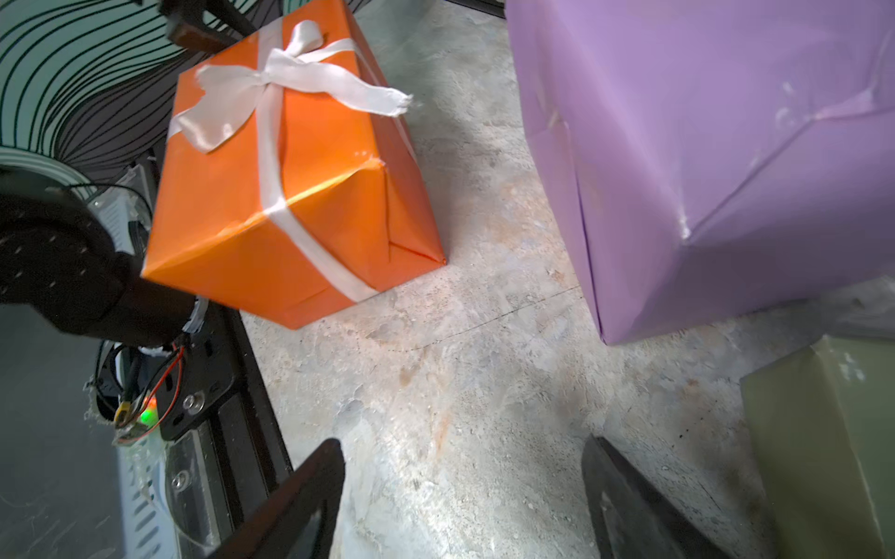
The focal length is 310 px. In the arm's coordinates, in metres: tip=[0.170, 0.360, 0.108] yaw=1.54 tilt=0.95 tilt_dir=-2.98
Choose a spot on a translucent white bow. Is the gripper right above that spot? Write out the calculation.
Translucent white bow: pixel (285, 83)
Where the gripper would land: (501, 449)
Error right in the image ~ -0.097 m
Error up in the image ~ 0.172 m
Image right, in the arm's axes = (cos(yaw), sin(yaw)) = (cos(1.54), sin(1.54)) = (0.031, 1.000)
Image up, in the arm's axes = (-sin(yaw), cos(yaw)) = (-1.000, 0.031)
Move = error right * image right + error up * image up = -0.097 * (0.031, 1.000) + 0.172 * (-1.000, 0.031) = (-0.175, -0.092) m
Goal = tip + move = (0.170, 0.360) + (-0.175, -0.092) = (-0.005, 0.268) m
Length of the move = sqrt((-0.175)**2 + (-0.092)**2) = 0.198 m
Lined up (within 0.02 m)? 0.198 >= 0.02, so no
